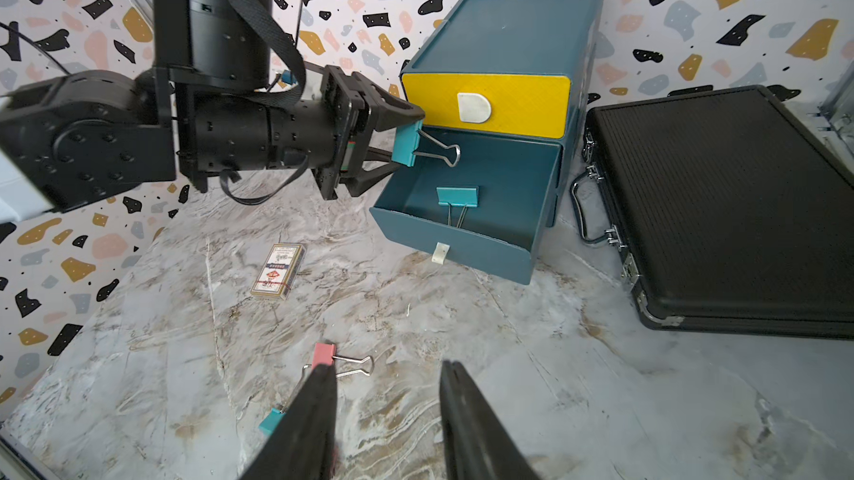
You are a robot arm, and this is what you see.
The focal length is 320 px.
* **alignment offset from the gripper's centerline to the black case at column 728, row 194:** 35.6 centimetres to the right; 6.2 centimetres down
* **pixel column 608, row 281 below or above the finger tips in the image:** above
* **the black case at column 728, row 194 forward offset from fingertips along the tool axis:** 24.3 centimetres
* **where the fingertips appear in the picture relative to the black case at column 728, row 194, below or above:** below
